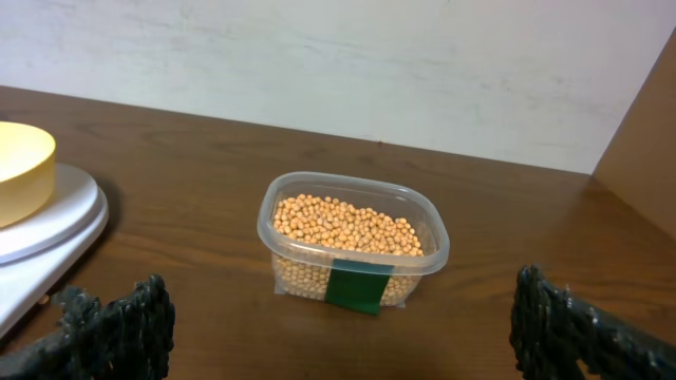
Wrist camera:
**Is the white kitchen scale near (45, 241) inside 30 inches of the manipulator's finger tips? (yes/no)**
Yes

**Horizontal alignment with the green label near (355, 288) requires moving which way, left or right?**
right

**Can you see if the pale yellow bowl near (26, 143) is left of the fingertips? (yes/no)**
Yes

**How far does the hand have to reach forward to get level with the green label near (355, 288) in inches? Digits only.**
5.7

